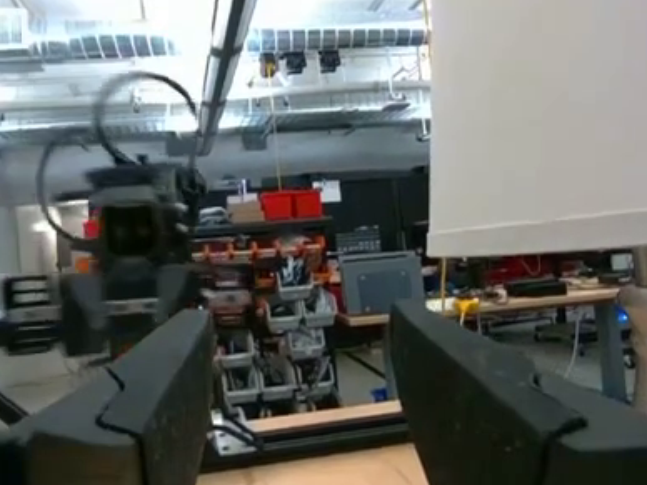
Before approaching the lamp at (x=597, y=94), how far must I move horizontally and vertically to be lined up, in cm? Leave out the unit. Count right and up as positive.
14.5, 2.9
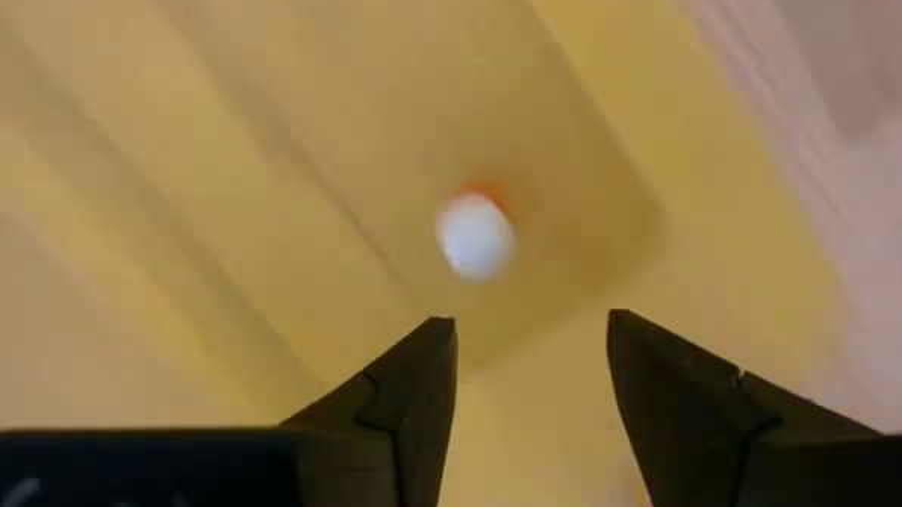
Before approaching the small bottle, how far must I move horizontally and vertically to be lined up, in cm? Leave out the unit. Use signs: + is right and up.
-1.3, 1.7
